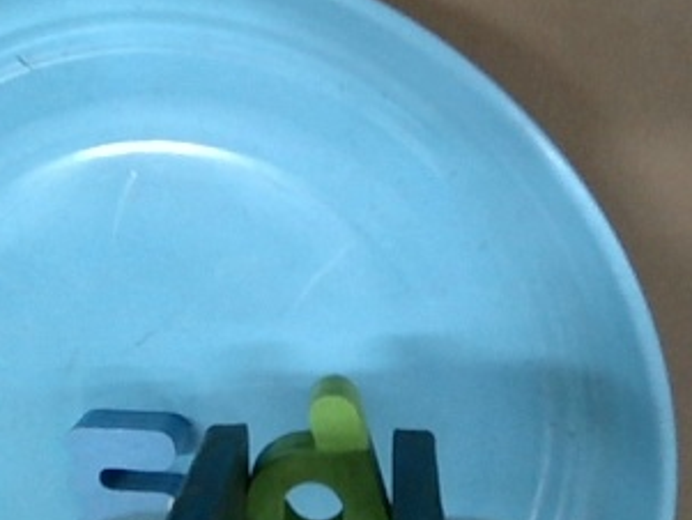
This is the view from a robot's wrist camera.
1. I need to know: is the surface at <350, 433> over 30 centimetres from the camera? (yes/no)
no
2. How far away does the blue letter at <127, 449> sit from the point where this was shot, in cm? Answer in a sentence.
The camera is 19.1 centimetres from the blue letter at <127, 449>.
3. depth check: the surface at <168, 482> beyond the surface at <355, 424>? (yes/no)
yes
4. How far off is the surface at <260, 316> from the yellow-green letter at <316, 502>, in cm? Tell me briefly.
Somewhere around 3.8 centimetres.
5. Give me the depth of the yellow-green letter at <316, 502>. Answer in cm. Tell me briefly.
About 17.8 centimetres.
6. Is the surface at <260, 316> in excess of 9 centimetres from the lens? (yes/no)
yes
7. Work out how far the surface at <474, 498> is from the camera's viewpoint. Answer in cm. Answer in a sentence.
It's 19.0 centimetres away.
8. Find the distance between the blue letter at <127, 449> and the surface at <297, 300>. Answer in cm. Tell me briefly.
About 4.8 centimetres, straight-line.
